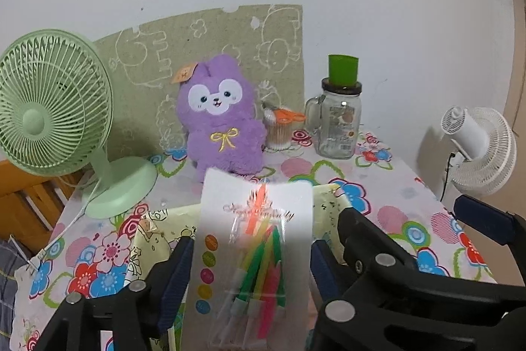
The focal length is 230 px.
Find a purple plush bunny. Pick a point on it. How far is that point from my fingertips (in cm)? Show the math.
Where the fingertips would meet: at (250, 241), depth ≈ 13.1 cm
Purple plush bunny: at (215, 102), depth ≈ 35.8 cm
Ahead = object depth − fingertip depth = 35.8 − 13.1 = 22.7 cm
Right of the fingertips ≈ -5.6 cm
Down from the fingertips ≈ -16.3 cm
Straight-line distance = √(ahead² + right² + down²) = √(22.7² + (-5.6)² + (-16.3)²) = 28.5 cm
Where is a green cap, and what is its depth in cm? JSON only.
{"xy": [342, 69], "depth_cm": 32.2}
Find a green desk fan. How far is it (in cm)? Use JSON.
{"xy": [64, 96], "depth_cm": 19.1}
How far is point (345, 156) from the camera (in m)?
0.408
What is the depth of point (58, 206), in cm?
49.7
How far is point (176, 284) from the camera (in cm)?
8.1
